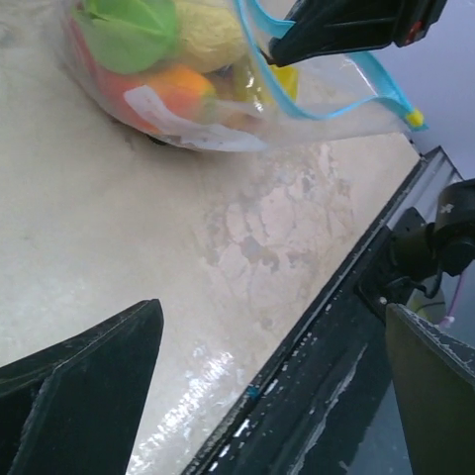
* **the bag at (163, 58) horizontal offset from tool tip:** 3.3 in left
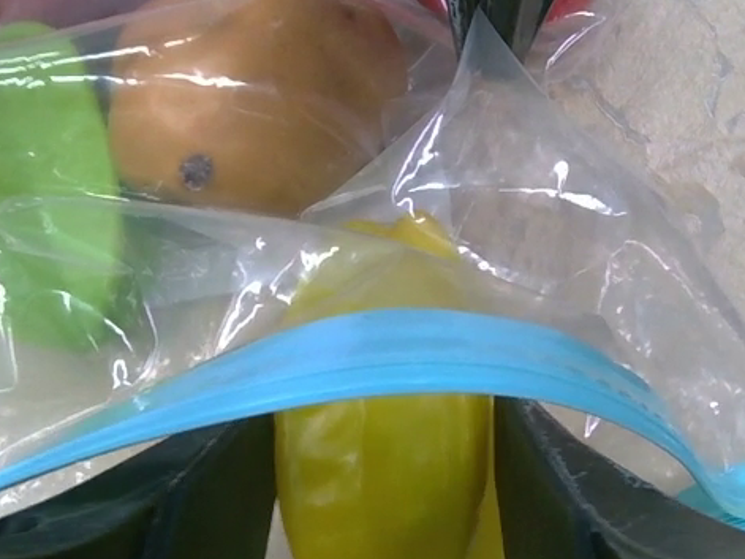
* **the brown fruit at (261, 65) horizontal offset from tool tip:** 1.1 in left
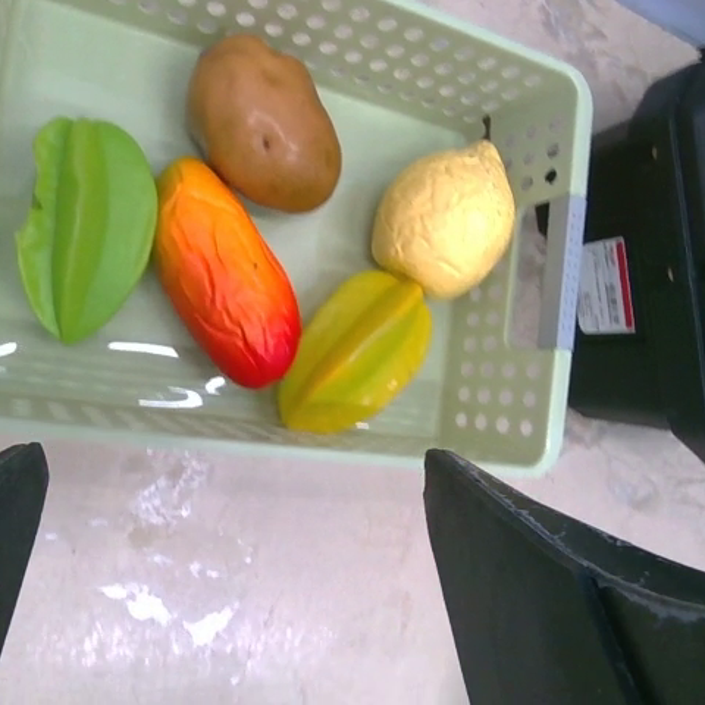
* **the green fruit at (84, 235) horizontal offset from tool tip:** 2.7 in left
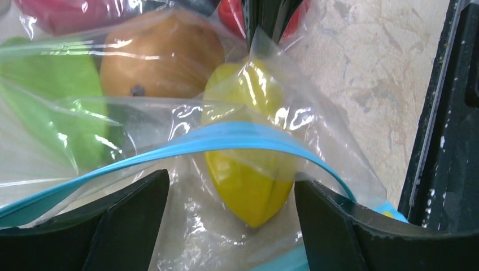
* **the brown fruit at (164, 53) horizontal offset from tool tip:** 1.4 in left
